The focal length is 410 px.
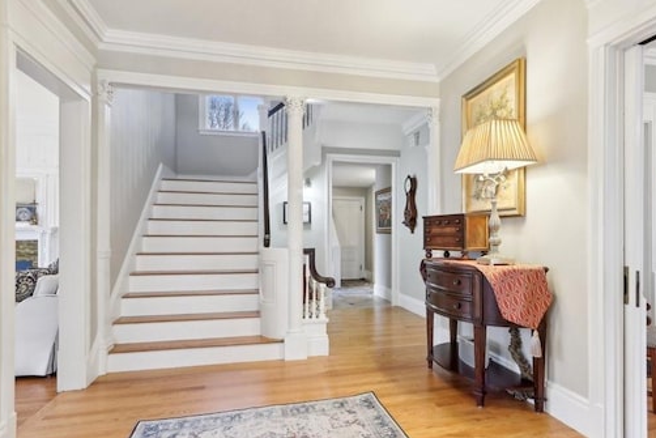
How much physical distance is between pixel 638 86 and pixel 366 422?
227 centimetres

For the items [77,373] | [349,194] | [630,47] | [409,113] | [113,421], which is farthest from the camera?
[349,194]

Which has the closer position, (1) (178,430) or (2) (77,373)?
(1) (178,430)

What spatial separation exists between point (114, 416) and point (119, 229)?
189 centimetres

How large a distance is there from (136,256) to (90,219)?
1.25 meters

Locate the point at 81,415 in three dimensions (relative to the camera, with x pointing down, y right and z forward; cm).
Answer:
(118, -146, 253)

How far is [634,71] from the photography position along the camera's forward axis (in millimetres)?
1983

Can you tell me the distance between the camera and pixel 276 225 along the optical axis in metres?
6.39

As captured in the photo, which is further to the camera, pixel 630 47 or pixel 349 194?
pixel 349 194

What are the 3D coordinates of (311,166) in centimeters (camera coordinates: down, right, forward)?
(-78, -23, 633)

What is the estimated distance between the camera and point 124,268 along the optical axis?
4066mm

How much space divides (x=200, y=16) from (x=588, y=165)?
271 centimetres

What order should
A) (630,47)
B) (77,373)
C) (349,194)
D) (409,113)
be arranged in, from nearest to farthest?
(630,47) < (77,373) < (409,113) < (349,194)

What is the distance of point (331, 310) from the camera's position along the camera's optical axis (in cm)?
579

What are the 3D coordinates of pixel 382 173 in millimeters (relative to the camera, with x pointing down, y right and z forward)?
(-824, 1010, 7501)

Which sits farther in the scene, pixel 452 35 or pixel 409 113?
pixel 409 113

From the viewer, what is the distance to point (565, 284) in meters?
2.25

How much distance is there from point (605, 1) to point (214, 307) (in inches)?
145

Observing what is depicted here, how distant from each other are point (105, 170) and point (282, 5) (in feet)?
6.00

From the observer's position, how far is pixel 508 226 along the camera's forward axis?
2831 mm

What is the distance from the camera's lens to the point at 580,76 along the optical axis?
7.06ft

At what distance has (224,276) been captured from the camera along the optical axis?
4252mm

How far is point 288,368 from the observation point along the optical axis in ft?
10.7
